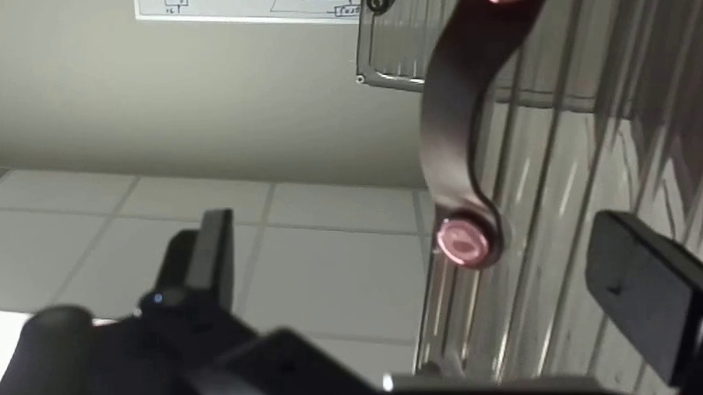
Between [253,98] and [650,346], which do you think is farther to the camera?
[253,98]

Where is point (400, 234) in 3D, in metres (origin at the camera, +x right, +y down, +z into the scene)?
(0.178, 0.136, 2.489)

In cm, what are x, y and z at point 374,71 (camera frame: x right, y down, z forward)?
(1.7, -9.7, 49.9)

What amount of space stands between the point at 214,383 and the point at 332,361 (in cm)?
1.8

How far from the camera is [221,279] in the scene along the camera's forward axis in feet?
0.414

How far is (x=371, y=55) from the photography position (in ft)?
1.613

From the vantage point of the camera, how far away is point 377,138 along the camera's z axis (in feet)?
8.771

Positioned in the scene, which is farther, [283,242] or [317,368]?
[283,242]

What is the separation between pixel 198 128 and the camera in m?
2.659

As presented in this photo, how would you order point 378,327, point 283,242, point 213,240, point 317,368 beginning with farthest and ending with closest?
point 283,242 → point 378,327 → point 213,240 → point 317,368

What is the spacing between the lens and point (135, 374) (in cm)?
11.0

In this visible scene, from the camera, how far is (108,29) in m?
2.452

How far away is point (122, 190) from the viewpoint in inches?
105.81

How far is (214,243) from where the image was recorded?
0.135 m

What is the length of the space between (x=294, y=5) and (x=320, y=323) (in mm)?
1180

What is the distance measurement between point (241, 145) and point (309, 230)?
1.657 feet

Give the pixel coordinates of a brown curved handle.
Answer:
(450, 104)

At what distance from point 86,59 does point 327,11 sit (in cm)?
100.0
